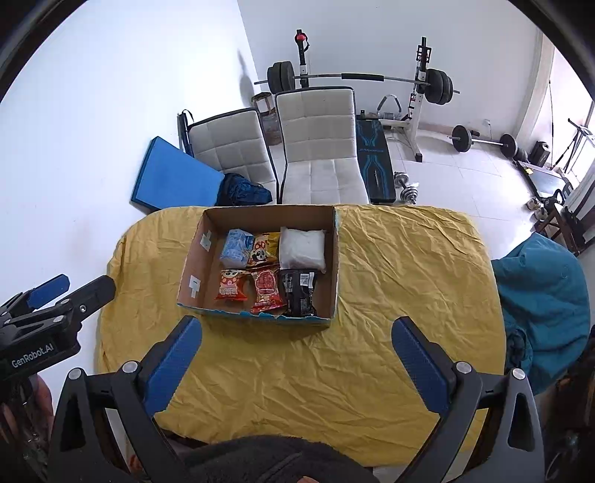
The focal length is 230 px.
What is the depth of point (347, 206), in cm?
63.2
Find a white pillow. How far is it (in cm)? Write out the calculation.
Position in the image: (300, 249)
Edges: (279, 247), (323, 251)
Size in pixels = √((323 − 279)² + (251 − 247)²) = 44 px
True size ≈ 10.4 cm
Depth = focal length × true size ÷ size in pixels = 230 × 10.4 ÷ 44 = 54.4 cm
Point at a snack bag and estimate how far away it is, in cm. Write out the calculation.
Position in the image: (265, 252)
Edges: (262, 265), (264, 233)
Size in pixels = √((264 − 262)² + (265 − 233)²) = 32 px
True size ≈ 8.1 cm
Depth = focal length × true size ÷ size in pixels = 230 × 8.1 ÷ 32 = 58.2 cm
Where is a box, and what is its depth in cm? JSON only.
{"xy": [199, 284], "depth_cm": 53.1}
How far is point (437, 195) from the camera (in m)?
1.48
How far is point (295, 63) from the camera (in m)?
1.51
